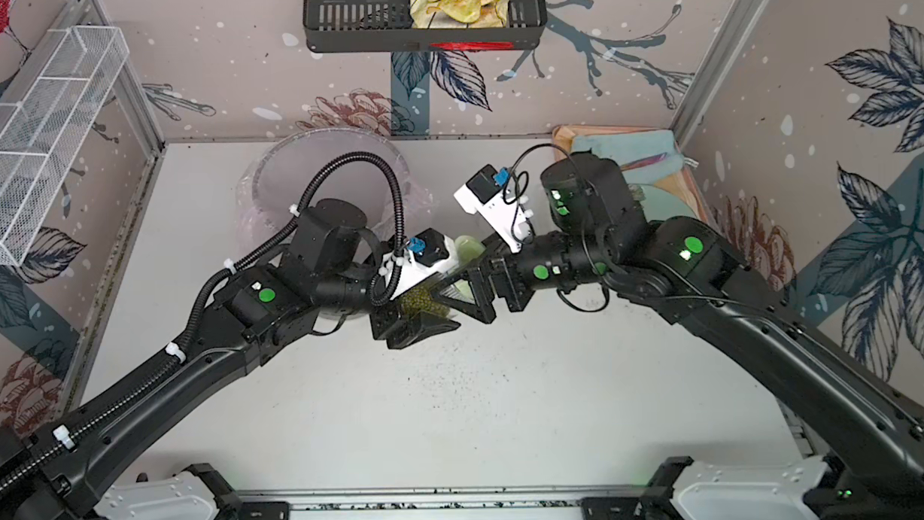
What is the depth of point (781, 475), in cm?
53.2
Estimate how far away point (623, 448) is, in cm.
83.3
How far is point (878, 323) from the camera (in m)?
0.777
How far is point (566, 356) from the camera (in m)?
0.916
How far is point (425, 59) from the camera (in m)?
1.149
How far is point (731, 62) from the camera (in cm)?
109.7
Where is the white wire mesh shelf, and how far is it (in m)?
(78, 71), 0.929 m
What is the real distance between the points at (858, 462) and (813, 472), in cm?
10.4
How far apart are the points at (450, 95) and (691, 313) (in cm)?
83.3
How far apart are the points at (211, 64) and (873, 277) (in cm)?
118.4
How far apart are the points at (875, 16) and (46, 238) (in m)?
1.299
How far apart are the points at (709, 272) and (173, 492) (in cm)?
58.1
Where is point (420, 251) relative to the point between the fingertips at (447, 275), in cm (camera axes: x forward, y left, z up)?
-7.2, 3.6, 3.8
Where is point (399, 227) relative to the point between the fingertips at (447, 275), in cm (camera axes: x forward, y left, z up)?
-7.2, 5.8, 6.3
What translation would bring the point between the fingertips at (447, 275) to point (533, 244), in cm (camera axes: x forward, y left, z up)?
-8.0, -8.2, 4.6
